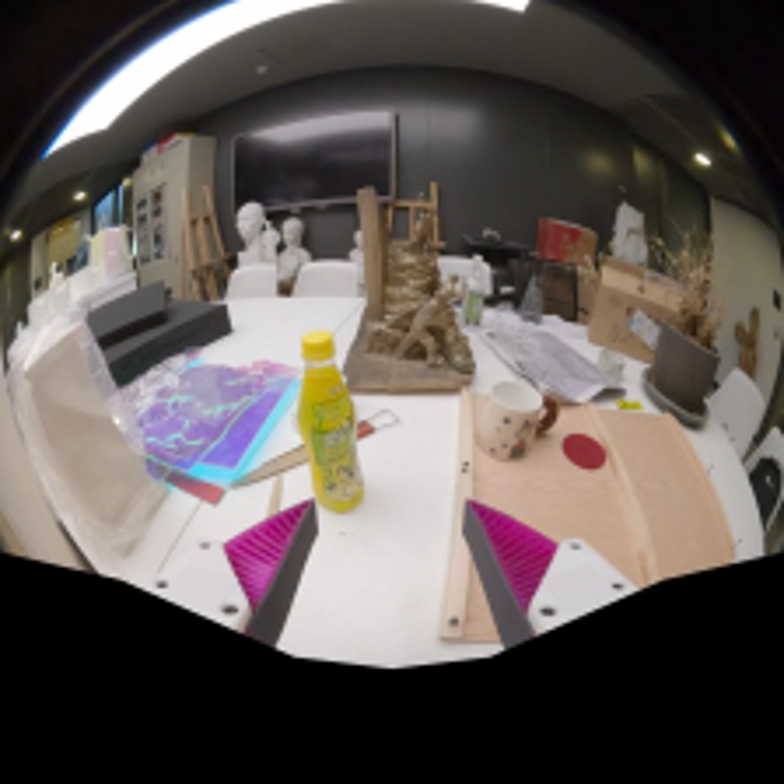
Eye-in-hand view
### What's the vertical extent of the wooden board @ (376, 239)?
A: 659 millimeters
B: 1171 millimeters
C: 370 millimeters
C

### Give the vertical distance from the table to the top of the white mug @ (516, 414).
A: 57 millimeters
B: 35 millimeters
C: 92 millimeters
C

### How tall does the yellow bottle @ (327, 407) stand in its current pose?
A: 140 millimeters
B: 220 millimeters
B

